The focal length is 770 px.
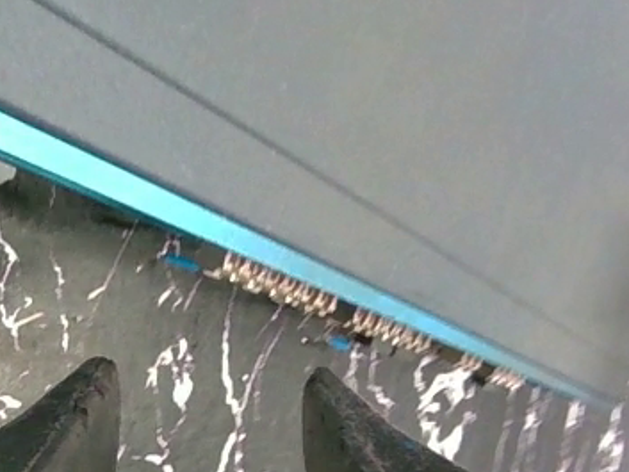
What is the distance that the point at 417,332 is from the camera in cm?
20.8

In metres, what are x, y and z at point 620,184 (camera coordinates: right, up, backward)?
(0.112, 0.019, -0.303)

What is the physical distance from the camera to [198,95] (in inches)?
5.04

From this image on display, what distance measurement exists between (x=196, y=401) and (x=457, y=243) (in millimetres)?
81

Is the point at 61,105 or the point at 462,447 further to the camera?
the point at 462,447

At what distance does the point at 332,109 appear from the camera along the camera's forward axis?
15.7 cm

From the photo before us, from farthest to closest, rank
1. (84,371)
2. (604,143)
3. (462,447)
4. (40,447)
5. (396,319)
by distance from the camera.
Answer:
(462,447) > (604,143) > (396,319) > (84,371) > (40,447)

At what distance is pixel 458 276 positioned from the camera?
0.215m

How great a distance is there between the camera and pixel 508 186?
0.227m

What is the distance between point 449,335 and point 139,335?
0.284 feet

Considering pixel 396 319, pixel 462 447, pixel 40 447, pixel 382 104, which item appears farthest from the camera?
pixel 462 447

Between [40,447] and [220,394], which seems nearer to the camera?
[40,447]

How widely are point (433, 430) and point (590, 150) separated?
0.421ft

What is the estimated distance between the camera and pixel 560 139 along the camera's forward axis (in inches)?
9.84

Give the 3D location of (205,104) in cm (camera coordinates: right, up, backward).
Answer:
(-1.8, 2.2, -13.0)

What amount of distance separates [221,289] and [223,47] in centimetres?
8.8

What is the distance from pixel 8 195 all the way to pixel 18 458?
74mm

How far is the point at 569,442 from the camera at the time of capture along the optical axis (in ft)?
1.542

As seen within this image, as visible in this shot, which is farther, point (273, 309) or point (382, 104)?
point (273, 309)

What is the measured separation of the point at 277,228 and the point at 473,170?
0.254 ft

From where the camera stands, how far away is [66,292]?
16.6 cm

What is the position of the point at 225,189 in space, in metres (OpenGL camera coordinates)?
(-0.016, 0.008, -0.137)

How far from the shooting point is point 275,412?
235 mm
